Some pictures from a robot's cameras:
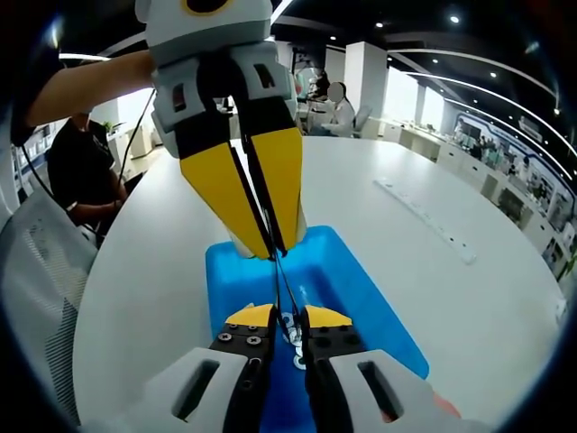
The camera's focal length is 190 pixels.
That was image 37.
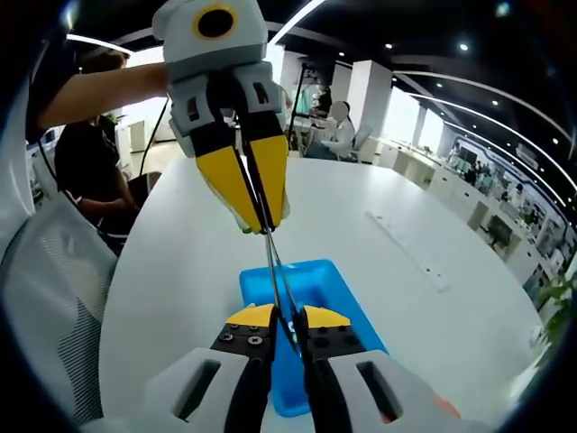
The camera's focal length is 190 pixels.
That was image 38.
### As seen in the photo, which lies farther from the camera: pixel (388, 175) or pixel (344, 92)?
Pixel (344, 92).

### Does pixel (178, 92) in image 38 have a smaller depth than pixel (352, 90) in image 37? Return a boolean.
True

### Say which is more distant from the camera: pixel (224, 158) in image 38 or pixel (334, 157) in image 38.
Pixel (334, 157) in image 38.

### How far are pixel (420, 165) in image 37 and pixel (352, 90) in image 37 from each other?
147.7 inches.

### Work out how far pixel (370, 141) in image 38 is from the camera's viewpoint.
137.4 inches.

